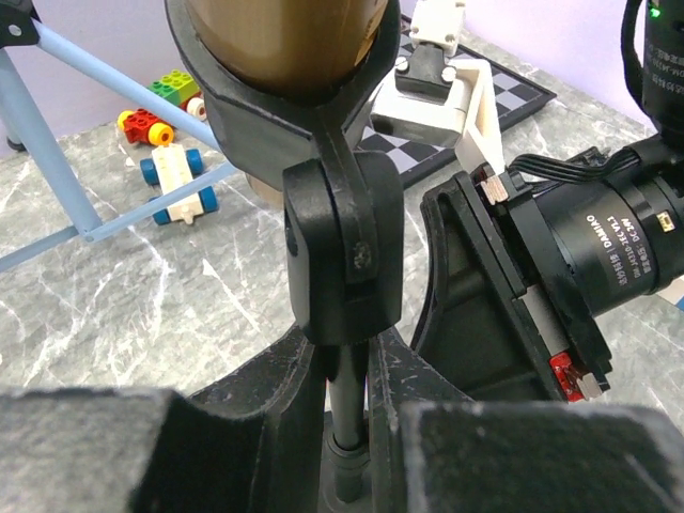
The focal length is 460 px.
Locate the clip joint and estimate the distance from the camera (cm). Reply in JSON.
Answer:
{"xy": [344, 257], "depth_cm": 7.9}

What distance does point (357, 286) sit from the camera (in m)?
0.085

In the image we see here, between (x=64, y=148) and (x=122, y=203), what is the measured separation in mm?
131

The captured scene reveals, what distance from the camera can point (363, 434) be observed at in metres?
0.134

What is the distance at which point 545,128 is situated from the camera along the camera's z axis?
610 mm

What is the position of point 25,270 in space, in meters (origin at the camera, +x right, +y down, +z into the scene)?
(-0.292, 0.013, 0.442)

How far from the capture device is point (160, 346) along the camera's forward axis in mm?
393

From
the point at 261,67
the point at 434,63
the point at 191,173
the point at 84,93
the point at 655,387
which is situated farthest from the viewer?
the point at 84,93

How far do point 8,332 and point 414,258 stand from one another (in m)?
0.361

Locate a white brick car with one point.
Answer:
[175, 182]

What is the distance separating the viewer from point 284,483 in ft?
0.219

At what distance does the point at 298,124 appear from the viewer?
83mm

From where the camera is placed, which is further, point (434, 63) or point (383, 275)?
point (434, 63)

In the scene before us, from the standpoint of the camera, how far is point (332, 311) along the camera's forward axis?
88 millimetres

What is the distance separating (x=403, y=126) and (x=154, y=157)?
38.9 centimetres

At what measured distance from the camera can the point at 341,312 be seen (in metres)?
0.088

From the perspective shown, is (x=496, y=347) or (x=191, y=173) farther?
(x=191, y=173)

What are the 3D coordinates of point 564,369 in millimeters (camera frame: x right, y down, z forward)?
(83, 42, 166)

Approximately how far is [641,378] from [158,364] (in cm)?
40.4
